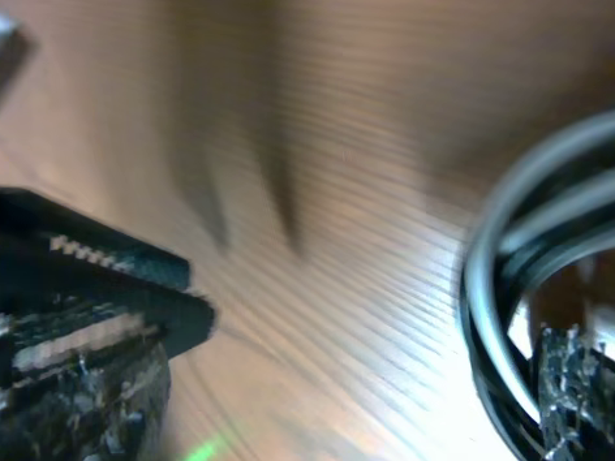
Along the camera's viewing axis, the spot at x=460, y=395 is 134 millimetres out.
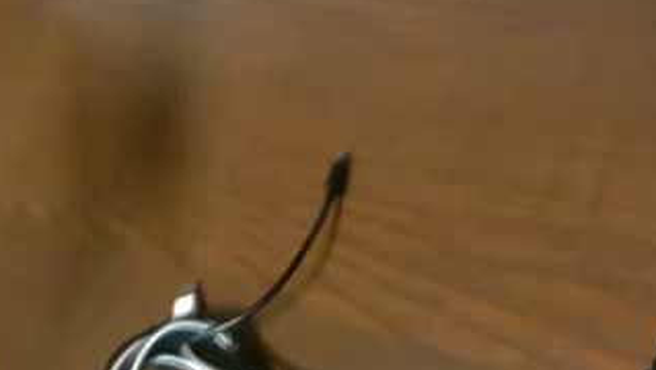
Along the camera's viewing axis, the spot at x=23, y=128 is 658 millimetres out.
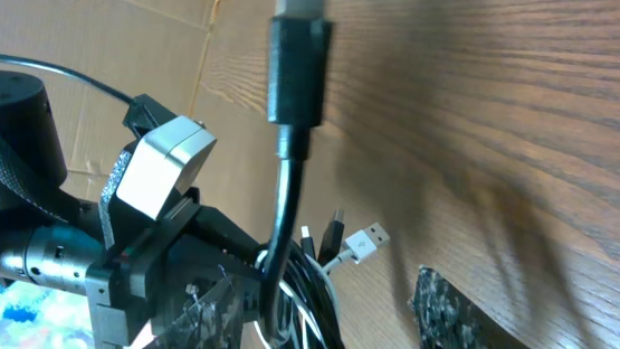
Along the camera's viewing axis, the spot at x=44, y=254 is 208 millimetres out.
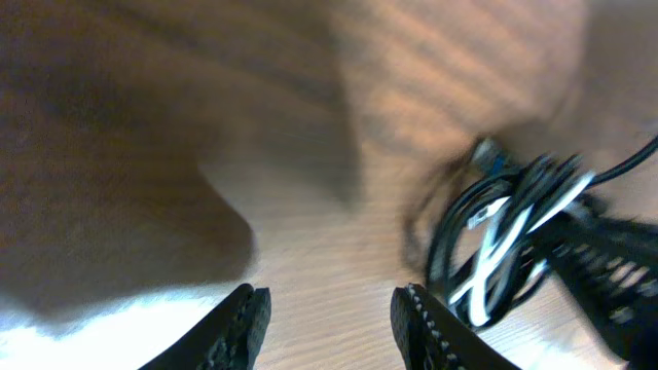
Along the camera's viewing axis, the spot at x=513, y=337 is 272 millimetres out.
